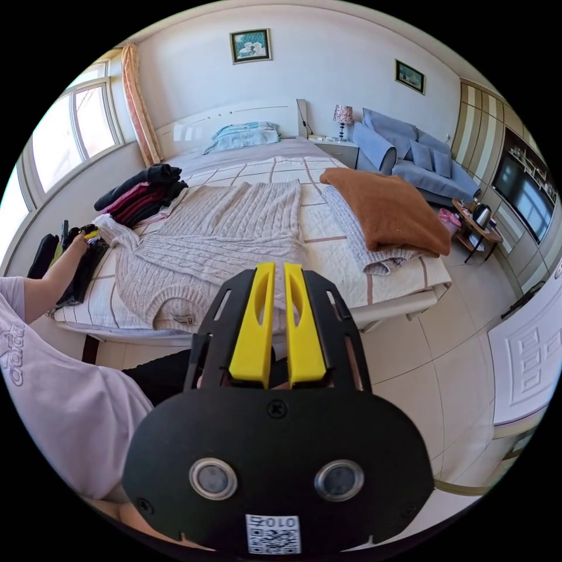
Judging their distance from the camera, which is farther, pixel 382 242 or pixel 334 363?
pixel 382 242

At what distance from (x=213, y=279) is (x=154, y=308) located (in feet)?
0.686

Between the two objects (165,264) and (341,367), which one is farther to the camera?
(165,264)

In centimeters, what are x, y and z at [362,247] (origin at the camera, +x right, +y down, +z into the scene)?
(18.4, -8.9, 33.9)

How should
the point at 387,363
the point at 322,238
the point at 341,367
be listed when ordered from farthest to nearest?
the point at 387,363, the point at 322,238, the point at 341,367

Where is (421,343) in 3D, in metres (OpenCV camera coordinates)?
(0.934, 0.380, 0.812)

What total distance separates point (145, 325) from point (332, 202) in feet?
2.195

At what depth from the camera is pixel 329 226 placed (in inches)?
17.80

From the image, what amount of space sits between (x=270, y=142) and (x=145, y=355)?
2302 millimetres

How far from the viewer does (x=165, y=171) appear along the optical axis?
0.477 meters

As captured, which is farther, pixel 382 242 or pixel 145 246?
pixel 145 246

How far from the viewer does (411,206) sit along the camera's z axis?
301 mm

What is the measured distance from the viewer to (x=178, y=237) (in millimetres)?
438

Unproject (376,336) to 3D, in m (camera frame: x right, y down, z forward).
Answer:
(0.582, 0.304, 0.882)

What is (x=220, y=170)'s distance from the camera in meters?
0.886

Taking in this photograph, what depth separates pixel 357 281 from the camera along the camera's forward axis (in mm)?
360

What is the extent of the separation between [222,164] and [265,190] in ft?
2.484

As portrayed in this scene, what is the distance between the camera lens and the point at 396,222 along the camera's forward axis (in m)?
0.282

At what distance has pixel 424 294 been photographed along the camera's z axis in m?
0.416

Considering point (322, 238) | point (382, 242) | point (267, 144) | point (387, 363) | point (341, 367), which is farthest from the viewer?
point (267, 144)

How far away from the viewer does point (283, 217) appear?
467 mm

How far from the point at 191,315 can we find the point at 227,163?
1.179m

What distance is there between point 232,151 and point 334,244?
64.75 inches
